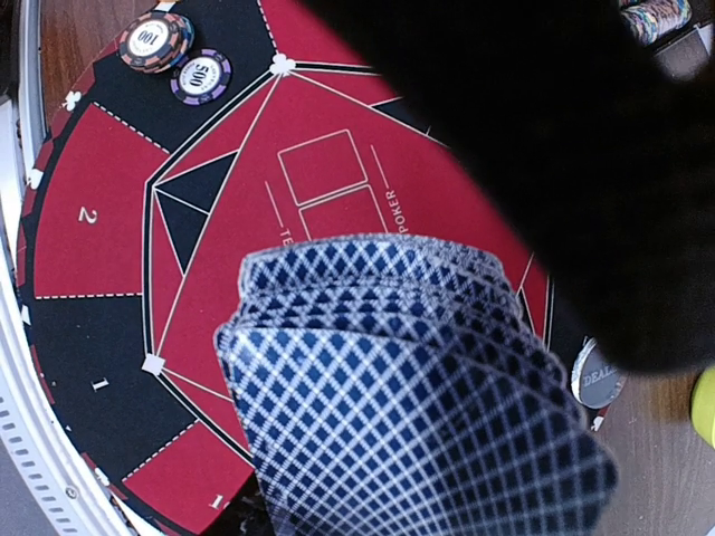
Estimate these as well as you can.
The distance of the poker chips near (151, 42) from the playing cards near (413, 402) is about 0.24 m.
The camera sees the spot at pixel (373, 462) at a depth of 0.06 m.
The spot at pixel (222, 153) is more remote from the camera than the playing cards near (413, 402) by 0.16 m.
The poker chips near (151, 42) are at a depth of 0.18 m.
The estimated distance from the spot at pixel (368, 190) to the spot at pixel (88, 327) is 0.20 m.
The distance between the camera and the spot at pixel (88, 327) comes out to 0.20 m.
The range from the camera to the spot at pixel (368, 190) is 0.23 m.
